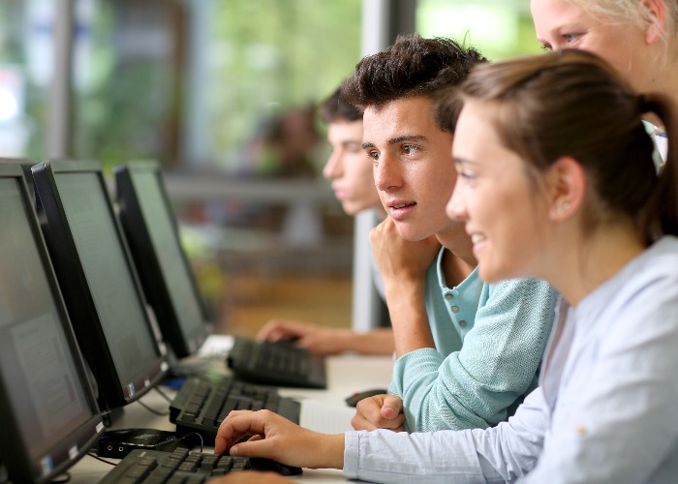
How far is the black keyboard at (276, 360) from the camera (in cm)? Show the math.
Edge pixels: (226, 358), (326, 371)
Physical size ≈ 16.0 cm
Size in pixels = √((326 - 226)² + (371 - 358)²) = 101 px
Focal length ≈ 1690 px
Distance from the camera = focal length × physical size / size in pixels = 1690 × 16.0 / 101 = 267.7 cm
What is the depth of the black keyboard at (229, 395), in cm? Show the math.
Edge pixels: (169, 410), (300, 413)
Physical size ≈ 17.9 cm
Size in pixels = √((300 - 169)² + (413 - 410)²) = 131 px
Distance from the camera = focal length × physical size / size in pixels = 1690 × 17.9 / 131 = 230.9 cm
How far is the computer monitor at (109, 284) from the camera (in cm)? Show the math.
Edge pixels: (53, 160), (136, 400)
Physical size ≈ 32.8 cm
Size in pixels = √((136 - 53)² + (400 - 160)²) = 254 px
Distance from the camera = focal length × physical size / size in pixels = 1690 × 32.8 / 254 = 218.2 cm
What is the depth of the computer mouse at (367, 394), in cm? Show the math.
Edge pixels: (347, 405), (384, 389)
Physical size ≈ 6.0 cm
Size in pixels = √((384 - 347)² + (405 - 389)²) = 40 px
Distance from the camera = focal length × physical size / size in pixels = 1690 × 6.0 / 40 = 253.5 cm
